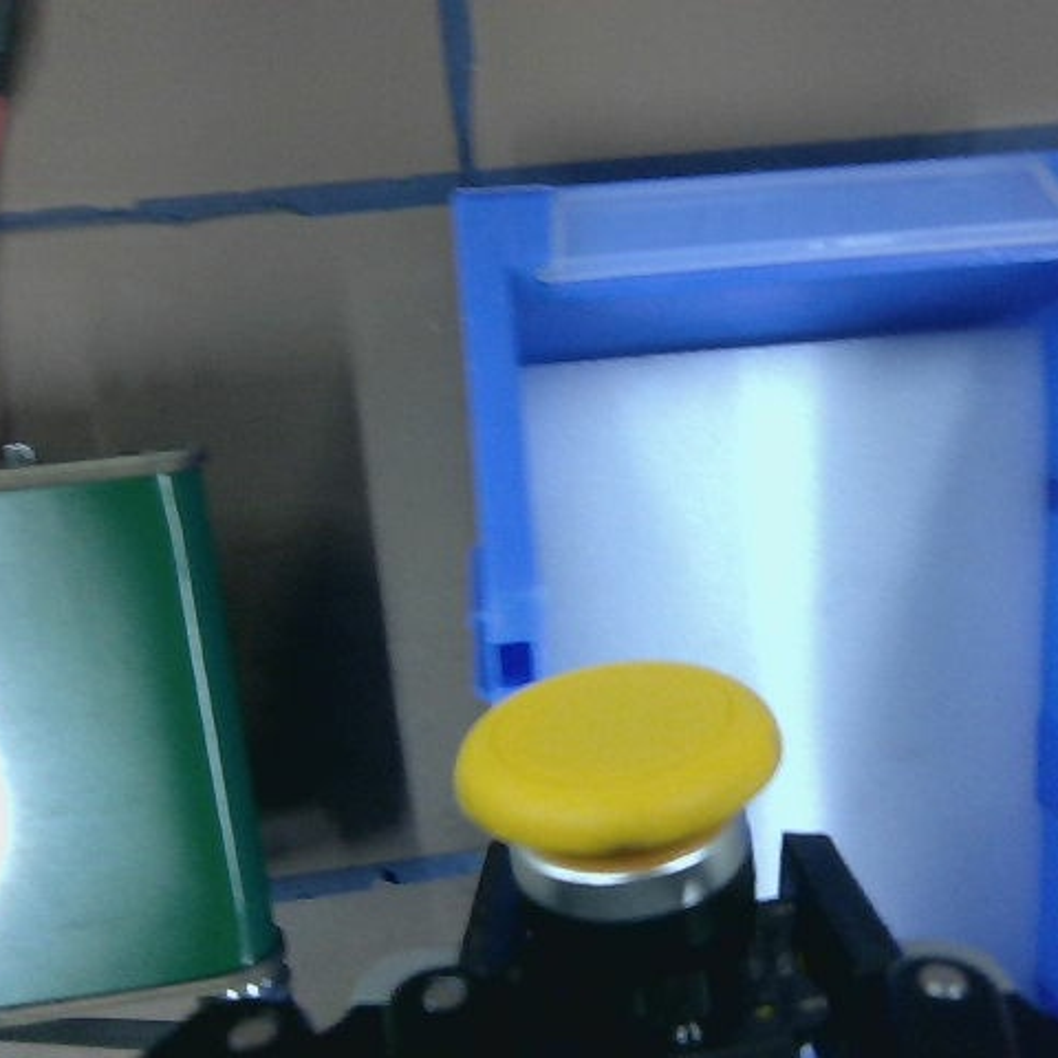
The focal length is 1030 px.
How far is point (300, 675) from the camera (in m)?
0.361
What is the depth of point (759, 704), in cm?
14.4
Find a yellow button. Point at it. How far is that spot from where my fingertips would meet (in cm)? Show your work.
Where the fingertips would meet: pixel (659, 898), depth ≈ 16.0 cm
Yellow button: pixel (602, 761), depth ≈ 13.1 cm
Forward = object depth − fingertip depth = 13.1 − 16.0 = -2.9 cm
Right of the fingertips ≈ -0.9 cm
Down from the fingertips ≈ -2.8 cm
Straight-line distance = √(forward² + right² + down²) = √((-2.9)² + (-0.9)² + (-2.8)²) = 4.1 cm
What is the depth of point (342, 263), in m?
0.335
